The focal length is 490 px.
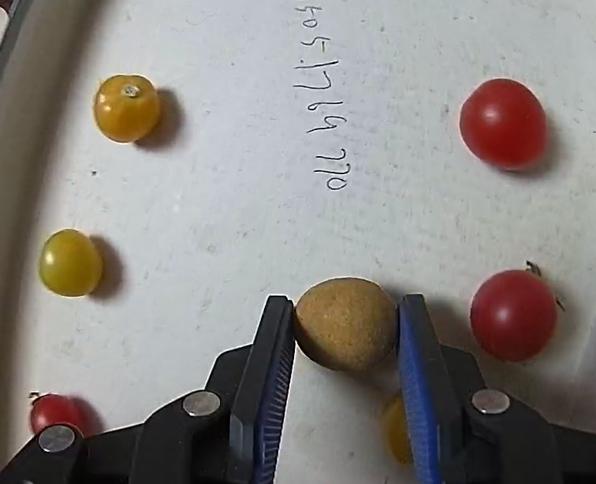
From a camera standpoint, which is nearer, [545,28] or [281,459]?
[545,28]

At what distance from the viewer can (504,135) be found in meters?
0.107

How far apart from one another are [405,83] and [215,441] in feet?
0.344

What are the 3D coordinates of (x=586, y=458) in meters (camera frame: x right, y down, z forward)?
(0.047, 0.038, 0.065)

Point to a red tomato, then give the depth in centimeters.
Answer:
(514, 314), 10.4 centimeters

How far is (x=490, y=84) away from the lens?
108 millimetres

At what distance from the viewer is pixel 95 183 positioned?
0.161m

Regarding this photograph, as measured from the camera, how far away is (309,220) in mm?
138

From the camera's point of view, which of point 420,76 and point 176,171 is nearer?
point 420,76

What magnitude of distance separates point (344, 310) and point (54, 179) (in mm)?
123

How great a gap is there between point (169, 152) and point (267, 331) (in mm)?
75

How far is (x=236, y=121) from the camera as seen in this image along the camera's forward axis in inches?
5.69

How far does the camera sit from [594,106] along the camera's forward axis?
0.116 m

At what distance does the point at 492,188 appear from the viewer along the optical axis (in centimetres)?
12.4

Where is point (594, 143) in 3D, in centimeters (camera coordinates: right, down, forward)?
(8.3, -2.6, 11.6)

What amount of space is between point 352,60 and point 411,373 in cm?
9.0

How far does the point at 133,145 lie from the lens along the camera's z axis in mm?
156

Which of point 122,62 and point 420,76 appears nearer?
point 420,76
